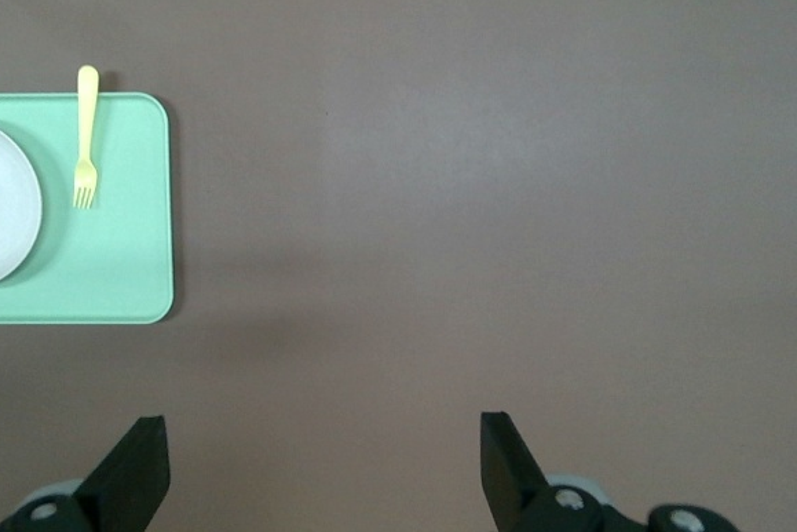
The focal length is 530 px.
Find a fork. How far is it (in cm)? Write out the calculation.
Location: (88, 77)
Opposite edges: (84, 208), (89, 67)
Size in the image = sqrt((89 - 84)**2 + (208 - 67)**2) = 141 px
Physical size ~ 16.0 cm
Distance from the camera = focal length * physical size / size in the image = 530 * 16.0 / 141 = 60.1 cm
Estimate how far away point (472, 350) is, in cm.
62.3
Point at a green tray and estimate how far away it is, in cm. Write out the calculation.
Location: (98, 266)
Opposite edges: (44, 94), (44, 323)
Size in the image = 323 - 94 = 229 px
Physical size ~ 26.6 cm
Distance from the camera = focal length * physical size / size in the image = 530 * 26.6 / 229 = 61.6 cm
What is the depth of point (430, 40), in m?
0.598
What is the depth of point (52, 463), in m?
0.638
